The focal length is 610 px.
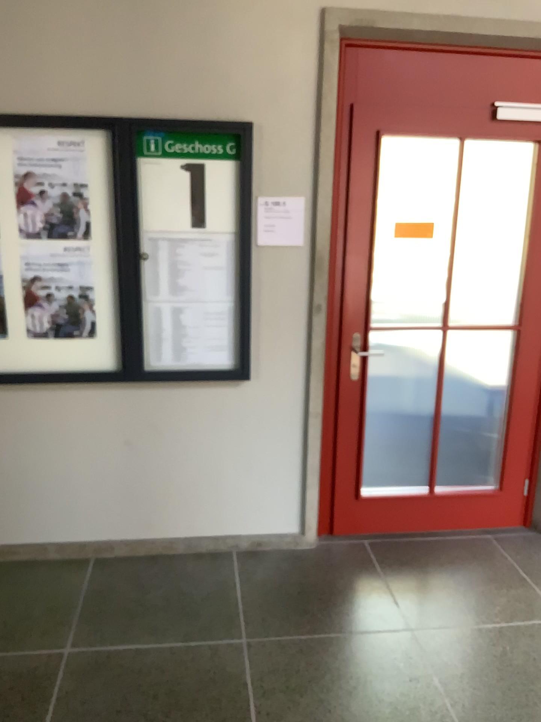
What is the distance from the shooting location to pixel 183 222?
2668 millimetres

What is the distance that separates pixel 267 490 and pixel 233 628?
28.6 inches

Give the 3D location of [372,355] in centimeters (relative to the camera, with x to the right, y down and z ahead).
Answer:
(50, 1, 297)

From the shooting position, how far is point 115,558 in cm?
290

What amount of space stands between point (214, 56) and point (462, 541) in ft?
8.52

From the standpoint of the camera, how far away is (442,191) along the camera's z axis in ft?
9.25

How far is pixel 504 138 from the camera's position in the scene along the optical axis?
9.22 feet

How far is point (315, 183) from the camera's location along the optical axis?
267 cm

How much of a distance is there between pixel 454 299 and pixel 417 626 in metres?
1.47

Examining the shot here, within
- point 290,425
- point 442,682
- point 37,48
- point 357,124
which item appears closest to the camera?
point 442,682

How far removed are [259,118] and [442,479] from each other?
6.61ft

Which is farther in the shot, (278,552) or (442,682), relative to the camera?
(278,552)

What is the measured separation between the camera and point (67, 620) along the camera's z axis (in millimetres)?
2459

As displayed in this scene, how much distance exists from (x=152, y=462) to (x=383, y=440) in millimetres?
1155

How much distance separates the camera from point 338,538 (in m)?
3.09

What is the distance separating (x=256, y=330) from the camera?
2.82 meters

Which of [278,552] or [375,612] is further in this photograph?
[278,552]

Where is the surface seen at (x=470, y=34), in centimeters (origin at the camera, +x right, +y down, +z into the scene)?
(87, -138, 264)

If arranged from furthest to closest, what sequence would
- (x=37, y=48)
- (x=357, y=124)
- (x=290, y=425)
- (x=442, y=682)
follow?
(x=290, y=425), (x=357, y=124), (x=37, y=48), (x=442, y=682)

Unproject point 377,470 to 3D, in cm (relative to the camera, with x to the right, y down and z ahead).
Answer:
(56, 61, 313)

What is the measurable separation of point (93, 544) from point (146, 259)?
4.60 ft

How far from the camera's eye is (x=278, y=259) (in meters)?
2.76

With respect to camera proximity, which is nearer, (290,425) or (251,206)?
(251,206)
